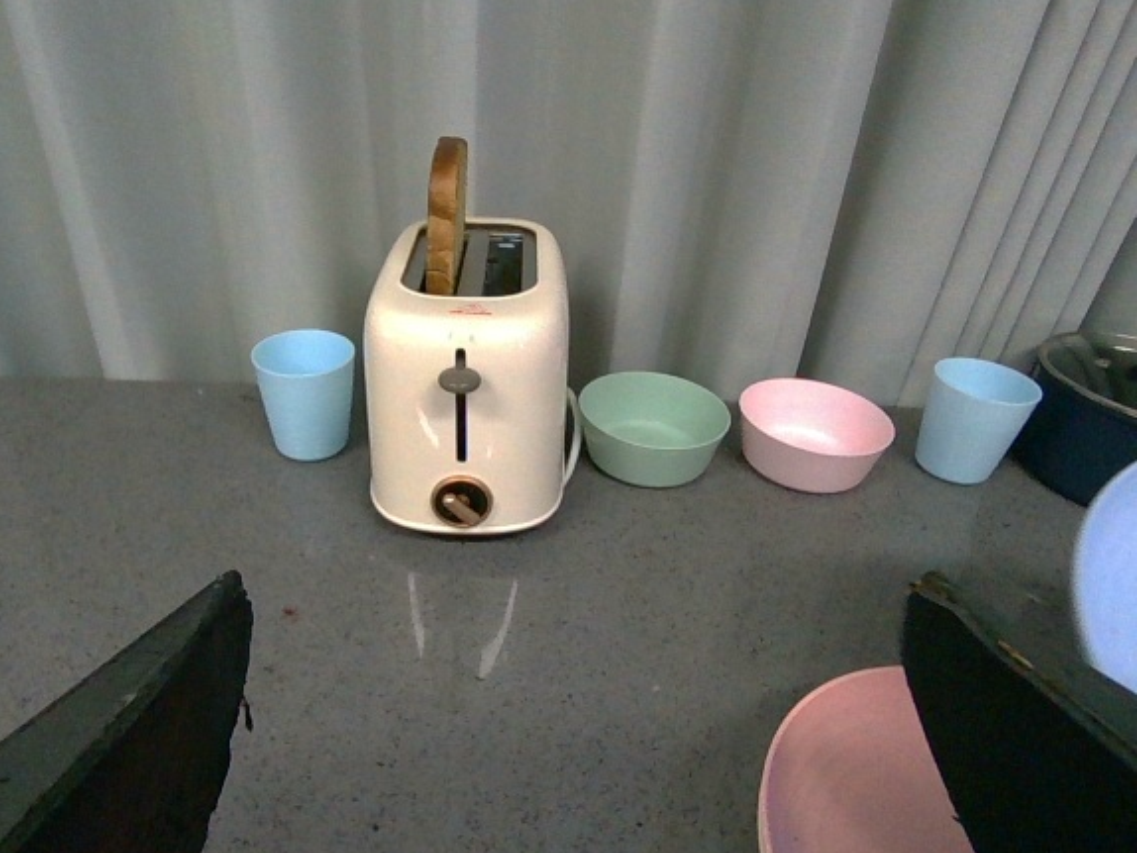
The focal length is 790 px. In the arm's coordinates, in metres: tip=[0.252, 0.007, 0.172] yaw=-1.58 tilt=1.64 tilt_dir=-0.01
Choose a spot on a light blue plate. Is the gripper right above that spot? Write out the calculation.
Light blue plate: pixel (1104, 572)
Going straight down, the gripper lands: below the picture
Error right in the picture ≈ 0.248 m
Error up in the picture ≈ 0.187 m
Picture right, in the arm's axes = (cos(yaw), sin(yaw)) = (cos(-1.58), sin(-1.58)) = (-0.009, -1.000)
Picture up, in the arm's axes = (-sin(yaw), cos(yaw)) = (1.000, -0.009)
Move = error right × picture right + error up × picture up = 0.248 × (-0.009, -1.000) + 0.187 × (1.000, -0.009) = (0.185, -0.250) m
Goal = tip + move = (0.252, 0.007) + (0.185, -0.250) = (0.437, -0.243) m
Distance to move = √(0.185² + (-0.250)²) = 0.311 m
Lined up (within 0.02 m)? 0.311 ≥ 0.02, so no
